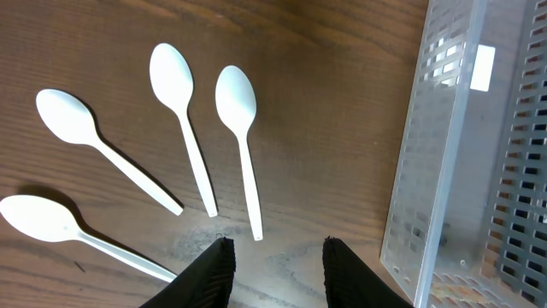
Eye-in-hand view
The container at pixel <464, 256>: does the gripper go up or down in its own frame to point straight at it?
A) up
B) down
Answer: B
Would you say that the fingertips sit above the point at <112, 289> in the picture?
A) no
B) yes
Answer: B
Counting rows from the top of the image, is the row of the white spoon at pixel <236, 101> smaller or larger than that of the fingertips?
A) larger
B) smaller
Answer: B
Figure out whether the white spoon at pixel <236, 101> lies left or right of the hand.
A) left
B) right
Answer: A
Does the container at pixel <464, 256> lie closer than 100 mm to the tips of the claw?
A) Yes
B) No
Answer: B
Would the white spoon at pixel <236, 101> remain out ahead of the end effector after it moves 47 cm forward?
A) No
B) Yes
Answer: A
